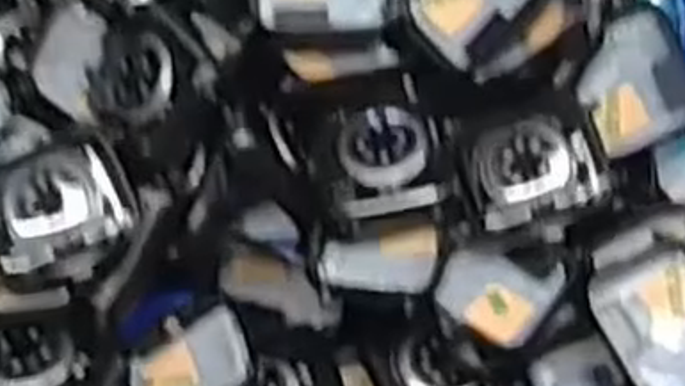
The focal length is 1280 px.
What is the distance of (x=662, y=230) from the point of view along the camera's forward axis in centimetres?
35.8

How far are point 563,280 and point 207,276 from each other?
0.103 meters

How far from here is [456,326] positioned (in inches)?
13.75

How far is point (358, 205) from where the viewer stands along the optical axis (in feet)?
1.129

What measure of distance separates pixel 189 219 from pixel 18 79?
6.1 centimetres

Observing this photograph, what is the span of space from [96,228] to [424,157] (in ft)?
0.297

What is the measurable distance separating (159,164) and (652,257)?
5.52 inches

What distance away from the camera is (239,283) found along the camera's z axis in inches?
14.78

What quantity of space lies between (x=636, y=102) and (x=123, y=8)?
15.5cm

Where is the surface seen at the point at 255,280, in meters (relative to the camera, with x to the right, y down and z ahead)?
(-0.025, 0.025, 0.376)

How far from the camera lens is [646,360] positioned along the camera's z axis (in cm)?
34.9

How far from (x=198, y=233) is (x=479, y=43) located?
3.82 inches

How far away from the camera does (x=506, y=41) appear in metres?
0.367

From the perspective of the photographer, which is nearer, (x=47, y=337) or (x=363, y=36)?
(x=47, y=337)

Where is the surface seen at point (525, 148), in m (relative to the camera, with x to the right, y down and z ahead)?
(0.051, -0.012, 0.353)

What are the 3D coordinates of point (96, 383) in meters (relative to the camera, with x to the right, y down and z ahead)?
(-0.065, 0.051, 0.347)

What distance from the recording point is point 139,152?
35.6 centimetres

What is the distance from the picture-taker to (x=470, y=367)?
35.7 centimetres

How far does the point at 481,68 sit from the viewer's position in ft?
1.215
